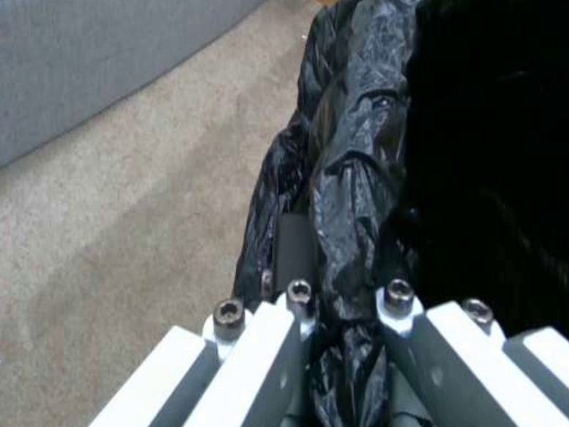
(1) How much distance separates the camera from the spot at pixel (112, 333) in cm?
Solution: around 42.3 cm
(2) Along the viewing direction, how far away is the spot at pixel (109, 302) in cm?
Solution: around 43.9 cm
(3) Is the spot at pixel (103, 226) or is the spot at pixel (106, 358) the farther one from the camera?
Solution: the spot at pixel (103, 226)
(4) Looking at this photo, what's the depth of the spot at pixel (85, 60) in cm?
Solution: around 50.9 cm
